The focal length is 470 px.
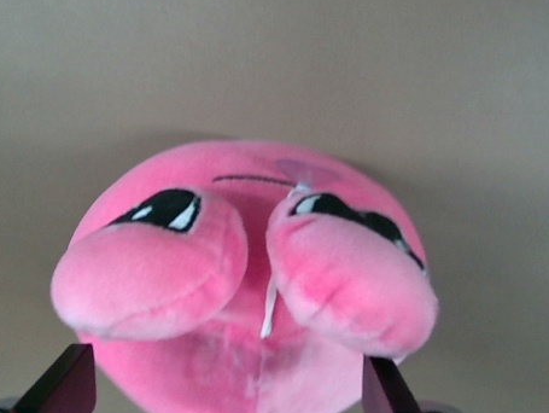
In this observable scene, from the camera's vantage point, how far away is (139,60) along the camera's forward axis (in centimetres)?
27.9

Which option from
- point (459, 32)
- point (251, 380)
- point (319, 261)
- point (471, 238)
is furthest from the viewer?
point (471, 238)

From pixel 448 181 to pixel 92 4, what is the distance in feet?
0.80

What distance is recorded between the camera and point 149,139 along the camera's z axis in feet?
0.96

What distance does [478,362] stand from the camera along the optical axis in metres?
0.33

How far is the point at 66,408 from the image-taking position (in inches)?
5.09

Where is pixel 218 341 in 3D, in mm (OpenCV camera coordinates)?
(-21, 50, 175)

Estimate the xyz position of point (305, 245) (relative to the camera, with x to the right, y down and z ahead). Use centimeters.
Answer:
(0.9, 1.1, 13.0)

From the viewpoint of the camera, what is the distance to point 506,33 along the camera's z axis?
0.27 metres

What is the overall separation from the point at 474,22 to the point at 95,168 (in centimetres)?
24.9

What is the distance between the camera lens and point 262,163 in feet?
0.69

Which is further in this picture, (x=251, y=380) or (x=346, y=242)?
(x=251, y=380)

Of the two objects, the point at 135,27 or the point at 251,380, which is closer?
the point at 251,380

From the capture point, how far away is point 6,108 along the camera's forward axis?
0.29 meters

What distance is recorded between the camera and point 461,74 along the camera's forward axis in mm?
280

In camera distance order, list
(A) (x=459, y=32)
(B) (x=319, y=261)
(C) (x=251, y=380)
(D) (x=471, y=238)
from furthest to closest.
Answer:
(D) (x=471, y=238)
(A) (x=459, y=32)
(C) (x=251, y=380)
(B) (x=319, y=261)

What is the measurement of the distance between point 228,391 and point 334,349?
0.146 feet

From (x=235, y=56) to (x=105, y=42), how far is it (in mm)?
80

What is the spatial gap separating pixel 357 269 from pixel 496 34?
0.22m

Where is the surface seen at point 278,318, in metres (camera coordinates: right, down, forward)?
(0.001, 0.040, 0.168)

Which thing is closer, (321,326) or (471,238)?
(321,326)

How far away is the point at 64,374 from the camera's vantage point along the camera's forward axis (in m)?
0.13

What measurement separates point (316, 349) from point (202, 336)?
0.143ft
